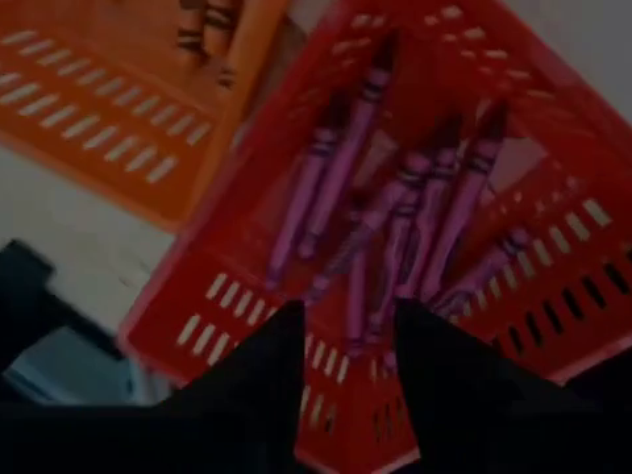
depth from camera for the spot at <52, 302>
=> 236 mm, roughly.
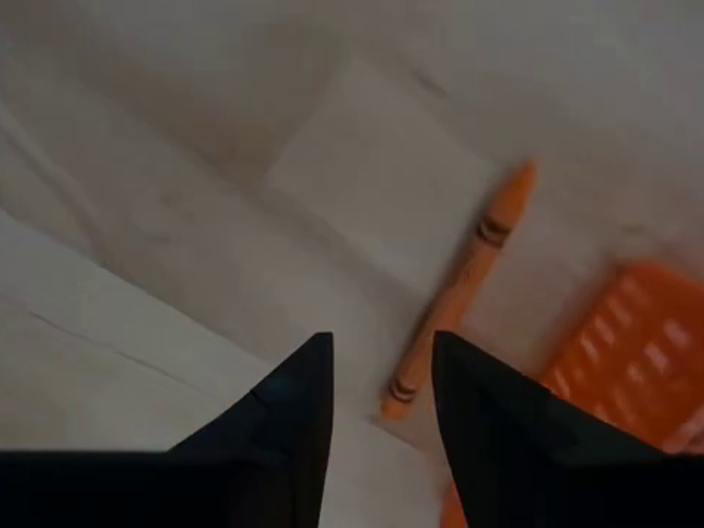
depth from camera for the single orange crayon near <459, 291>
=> 144 mm, roughly.
